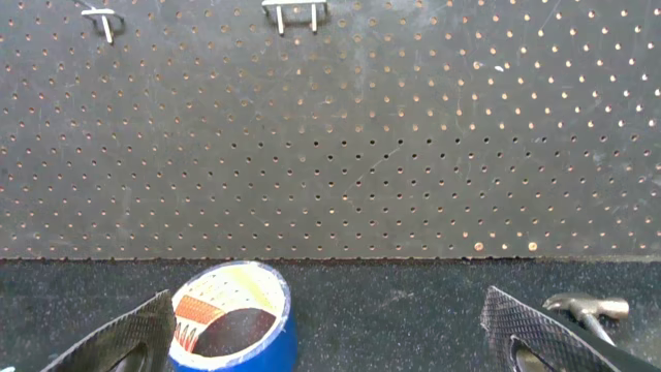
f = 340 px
For someone standing across from the camera and looking straight back at it, is the hammer near (586, 306) to the left or right of the tape roll near (234, 332)? Answer: Left.
If a cursor that belongs on the hammer near (586, 306) sat on the tape roll near (234, 332) instead, which way would it be off, left or right? Answer: Left.
